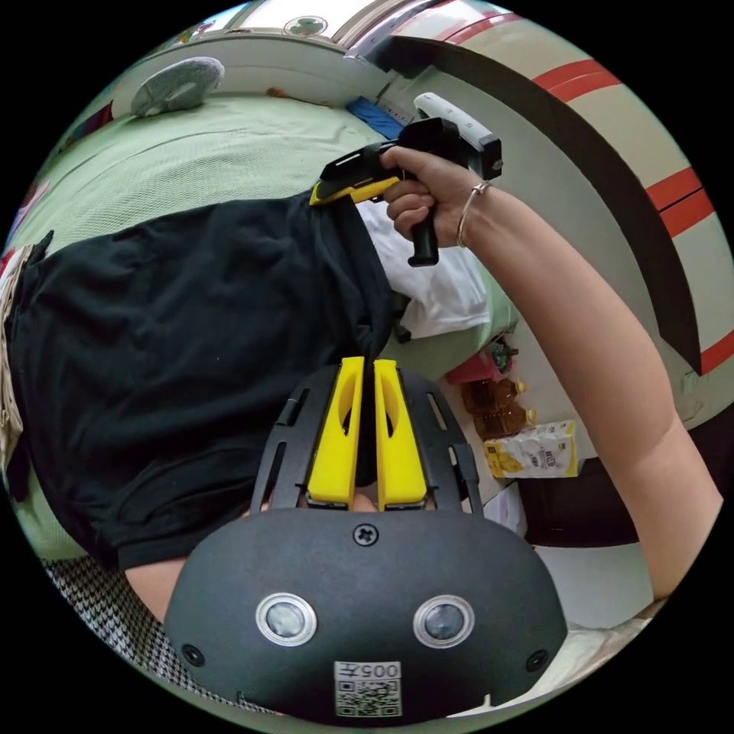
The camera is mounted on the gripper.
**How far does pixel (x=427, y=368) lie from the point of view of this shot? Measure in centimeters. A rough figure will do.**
47 centimeters

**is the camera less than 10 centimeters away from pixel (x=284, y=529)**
Yes

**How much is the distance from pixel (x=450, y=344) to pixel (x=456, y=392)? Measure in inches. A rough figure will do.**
31 inches

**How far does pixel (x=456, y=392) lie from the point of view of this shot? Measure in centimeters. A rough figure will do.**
119 centimeters

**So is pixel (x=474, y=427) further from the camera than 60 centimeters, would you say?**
Yes

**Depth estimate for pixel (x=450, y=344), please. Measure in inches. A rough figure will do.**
20 inches

